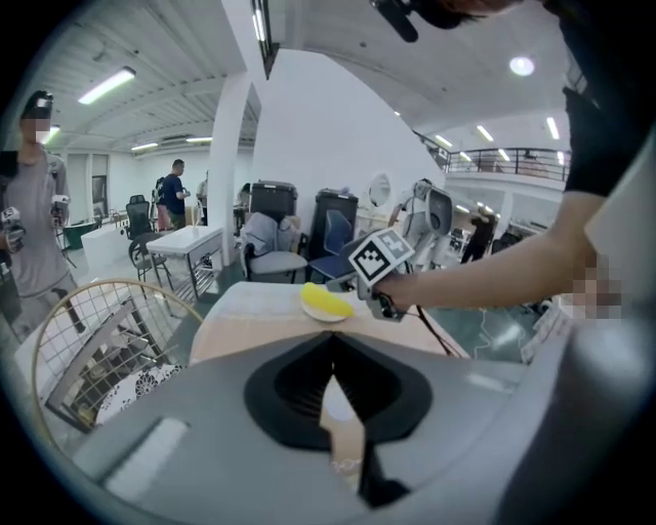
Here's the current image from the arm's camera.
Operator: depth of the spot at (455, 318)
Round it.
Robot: approximately 153 cm
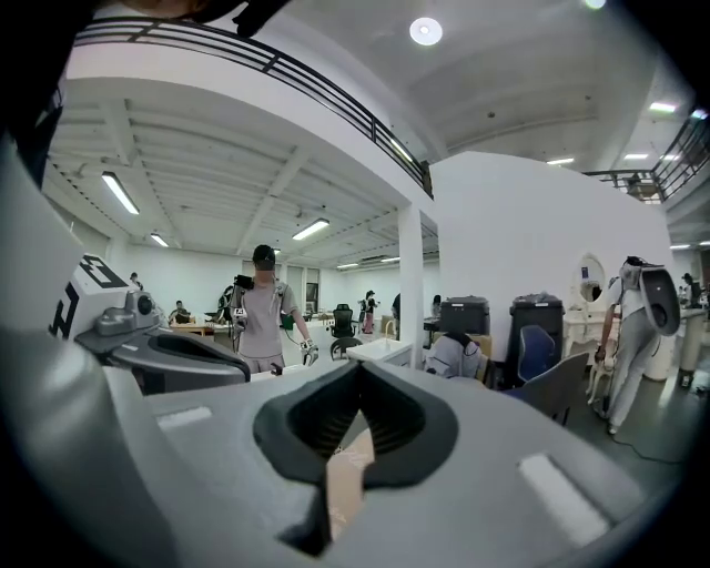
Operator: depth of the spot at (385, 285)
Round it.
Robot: approximately 622 cm
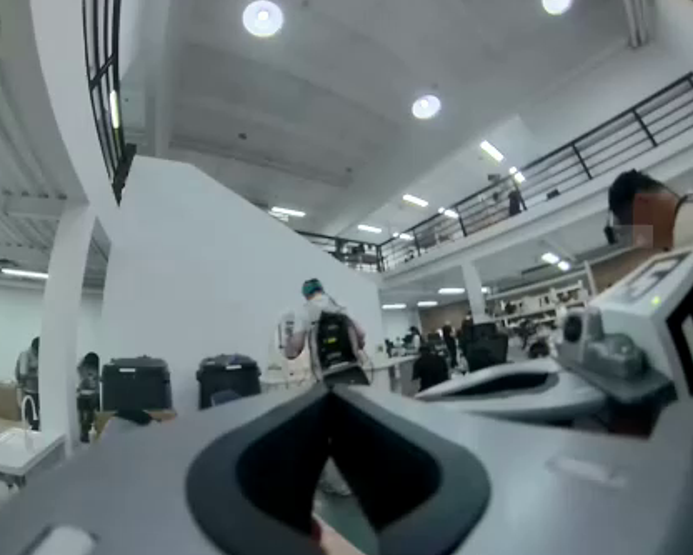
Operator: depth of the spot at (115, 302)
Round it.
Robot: approximately 215 cm
